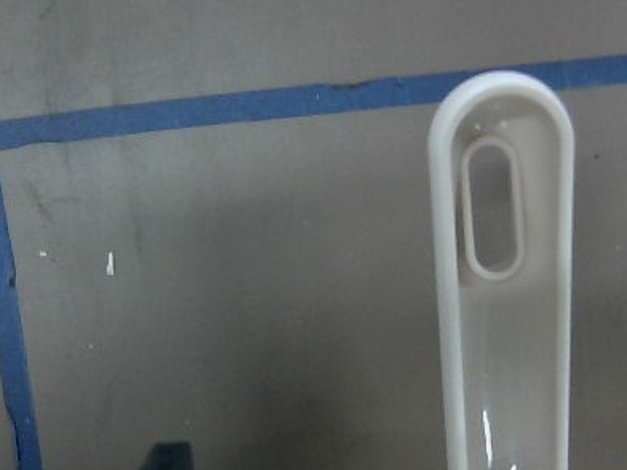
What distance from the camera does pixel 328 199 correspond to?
25.8cm

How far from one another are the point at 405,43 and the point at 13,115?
13.5 cm

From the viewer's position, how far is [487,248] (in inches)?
10.08

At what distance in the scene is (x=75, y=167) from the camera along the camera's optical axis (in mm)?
262

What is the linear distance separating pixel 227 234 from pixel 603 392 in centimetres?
14.3

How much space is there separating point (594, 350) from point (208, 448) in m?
0.140

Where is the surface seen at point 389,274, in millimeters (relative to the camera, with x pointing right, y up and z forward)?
(26, -14, 258)

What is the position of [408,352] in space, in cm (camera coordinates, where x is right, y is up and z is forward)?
(3.3, -4.1, 25.9)

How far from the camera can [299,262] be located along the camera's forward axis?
260 mm

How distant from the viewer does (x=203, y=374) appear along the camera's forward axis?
263 millimetres

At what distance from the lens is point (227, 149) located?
0.259 metres

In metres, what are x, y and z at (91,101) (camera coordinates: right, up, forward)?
(-0.075, 0.045, 0.261)

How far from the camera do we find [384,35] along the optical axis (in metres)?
0.255

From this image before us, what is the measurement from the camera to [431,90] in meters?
0.255

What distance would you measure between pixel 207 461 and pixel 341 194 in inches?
4.15

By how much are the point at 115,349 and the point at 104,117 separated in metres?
0.080

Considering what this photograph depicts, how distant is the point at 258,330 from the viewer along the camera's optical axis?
26.1cm
